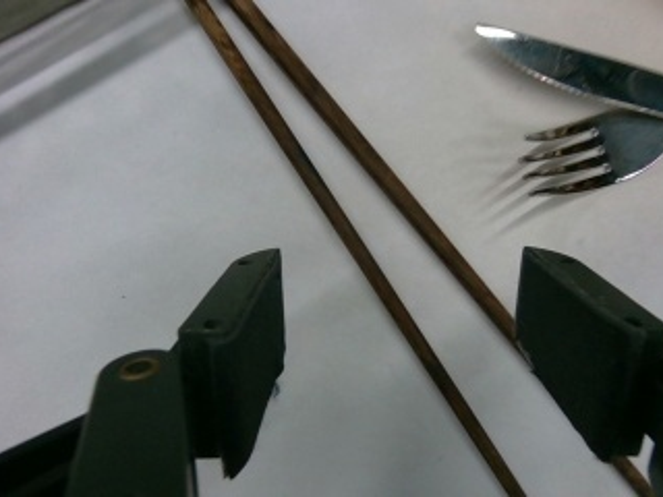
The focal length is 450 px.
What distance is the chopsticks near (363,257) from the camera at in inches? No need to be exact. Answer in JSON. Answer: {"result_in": 6}
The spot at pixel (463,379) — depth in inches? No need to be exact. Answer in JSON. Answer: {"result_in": 6}
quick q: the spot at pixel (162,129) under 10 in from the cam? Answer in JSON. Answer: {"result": true}
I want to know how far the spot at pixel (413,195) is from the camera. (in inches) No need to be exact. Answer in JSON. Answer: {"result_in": 6}
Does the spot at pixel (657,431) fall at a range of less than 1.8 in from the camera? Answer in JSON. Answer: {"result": false}
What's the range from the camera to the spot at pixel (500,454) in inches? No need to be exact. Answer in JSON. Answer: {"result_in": 6}
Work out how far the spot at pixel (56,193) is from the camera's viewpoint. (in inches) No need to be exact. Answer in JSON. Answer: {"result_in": 6}
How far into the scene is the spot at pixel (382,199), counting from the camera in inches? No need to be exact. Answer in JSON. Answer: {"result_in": 6}
